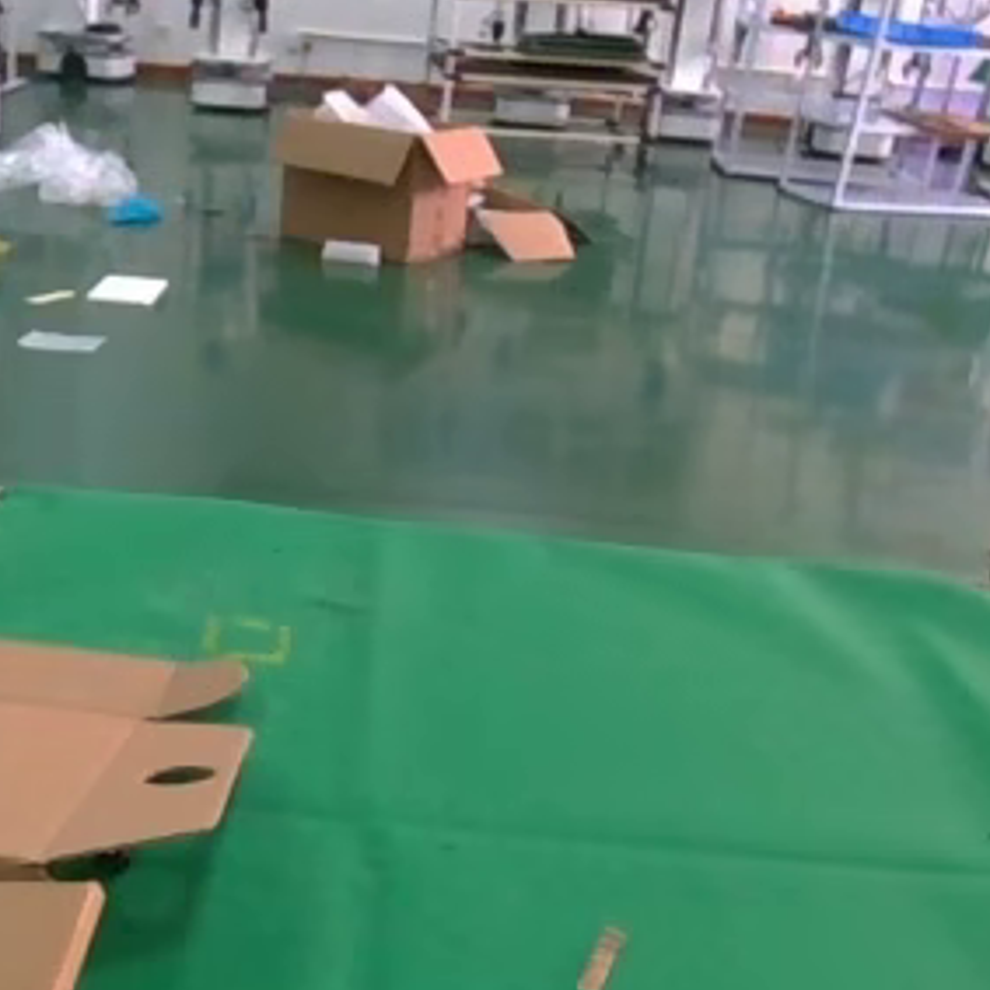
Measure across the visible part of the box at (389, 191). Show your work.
True span ≈ 56.3 cm
Opposite edges: (285, 182), (466, 198)
Span in the image = sqrt((466 - 285)^2 + (198 - 182)^2) = 182 px
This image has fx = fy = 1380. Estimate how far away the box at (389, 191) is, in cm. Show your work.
Distance from the camera = focal length * true span / span in the image = 1380 * 56.3 / 182 = 426.9 cm
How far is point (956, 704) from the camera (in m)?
0.617
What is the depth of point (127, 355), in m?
3.411
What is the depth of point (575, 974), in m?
0.445
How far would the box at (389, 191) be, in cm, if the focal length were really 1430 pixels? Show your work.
Distance from the camera = focal length * true span / span in the image = 1430 * 56.3 / 182 = 442.4 cm
